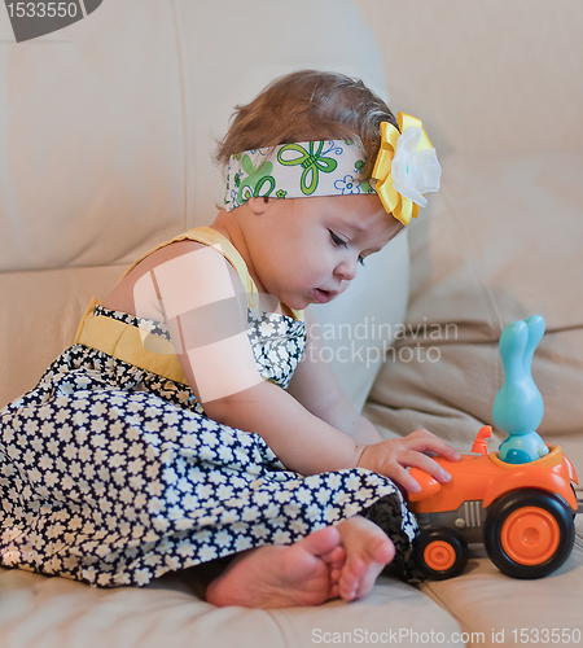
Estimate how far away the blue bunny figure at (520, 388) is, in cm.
79.9
